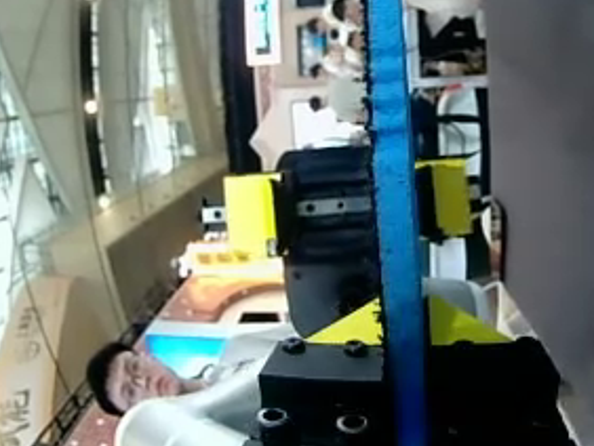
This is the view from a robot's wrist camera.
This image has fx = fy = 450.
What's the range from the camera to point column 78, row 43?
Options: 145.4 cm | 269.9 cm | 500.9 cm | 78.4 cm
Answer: 500.9 cm
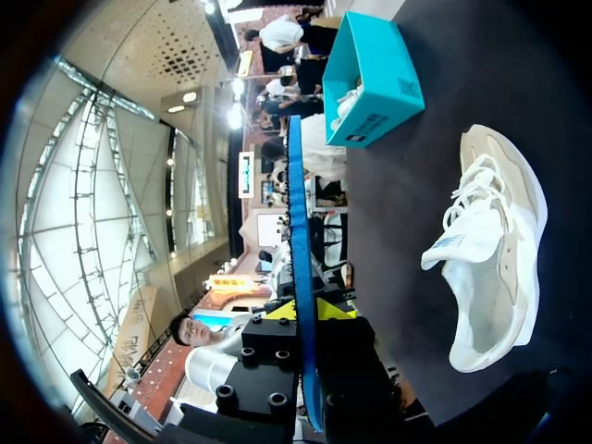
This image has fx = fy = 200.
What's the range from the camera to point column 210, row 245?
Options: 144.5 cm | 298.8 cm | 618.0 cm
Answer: 618.0 cm
